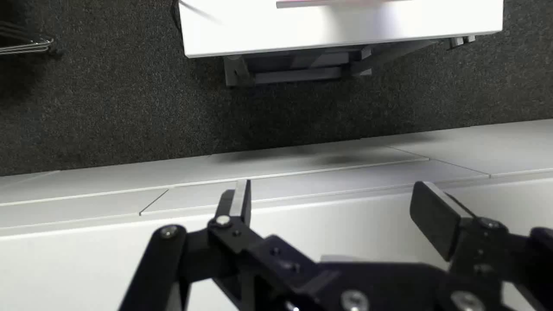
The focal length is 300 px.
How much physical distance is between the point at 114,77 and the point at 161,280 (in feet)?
4.590

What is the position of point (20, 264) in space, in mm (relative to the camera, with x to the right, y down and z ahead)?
(-369, 160, 435)

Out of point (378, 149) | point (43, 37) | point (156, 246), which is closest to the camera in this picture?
point (156, 246)

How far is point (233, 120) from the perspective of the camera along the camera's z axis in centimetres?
130.7

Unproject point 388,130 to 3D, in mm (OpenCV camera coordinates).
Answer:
(528, -113, 1339)

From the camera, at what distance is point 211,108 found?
4.257 ft

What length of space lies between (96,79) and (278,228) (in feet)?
3.972

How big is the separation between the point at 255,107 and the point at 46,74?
0.903 metres

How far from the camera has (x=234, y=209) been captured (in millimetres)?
127

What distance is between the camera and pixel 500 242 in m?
0.102

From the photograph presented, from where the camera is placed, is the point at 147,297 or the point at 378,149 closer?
the point at 147,297

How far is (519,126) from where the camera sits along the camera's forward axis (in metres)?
1.121

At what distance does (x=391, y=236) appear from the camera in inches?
17.54

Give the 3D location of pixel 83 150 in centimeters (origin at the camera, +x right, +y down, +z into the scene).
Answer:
(-83.8, -2.2, 131.6)

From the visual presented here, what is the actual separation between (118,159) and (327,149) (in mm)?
929

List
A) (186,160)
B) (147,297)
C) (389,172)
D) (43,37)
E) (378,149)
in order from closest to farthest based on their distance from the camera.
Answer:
1. (147,297)
2. (389,172)
3. (378,149)
4. (186,160)
5. (43,37)

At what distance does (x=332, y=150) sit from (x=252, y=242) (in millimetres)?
914

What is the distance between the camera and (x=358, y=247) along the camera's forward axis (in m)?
0.447

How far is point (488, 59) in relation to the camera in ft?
4.263

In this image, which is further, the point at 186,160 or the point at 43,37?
the point at 43,37

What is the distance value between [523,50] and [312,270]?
1.702 m

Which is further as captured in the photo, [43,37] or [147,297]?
[43,37]

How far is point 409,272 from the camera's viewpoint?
81mm
